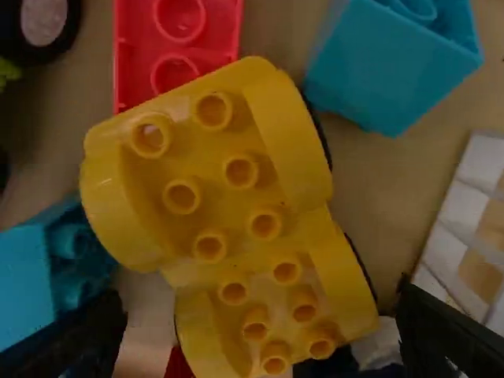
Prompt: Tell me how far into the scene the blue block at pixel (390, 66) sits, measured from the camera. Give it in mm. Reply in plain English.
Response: The blue block at pixel (390, 66) sits about 78 millimeters away.

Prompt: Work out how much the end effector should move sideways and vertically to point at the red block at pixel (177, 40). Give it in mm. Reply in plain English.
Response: 22 millimeters left and 73 millimeters up, roughly.

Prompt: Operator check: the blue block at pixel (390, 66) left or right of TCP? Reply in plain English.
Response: Confirmed: right.

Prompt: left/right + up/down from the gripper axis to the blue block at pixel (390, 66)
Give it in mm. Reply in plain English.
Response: The sideways and vertical offset from the gripper's axis to the blue block at pixel (390, 66) is 33 millimeters right and 67 millimeters up.

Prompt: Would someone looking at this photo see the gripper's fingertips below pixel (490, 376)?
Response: No.

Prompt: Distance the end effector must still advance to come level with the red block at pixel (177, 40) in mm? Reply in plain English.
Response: Estimated 19 millimeters.

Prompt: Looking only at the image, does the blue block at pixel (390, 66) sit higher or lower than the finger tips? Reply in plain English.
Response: The blue block at pixel (390, 66) is higher in the image.

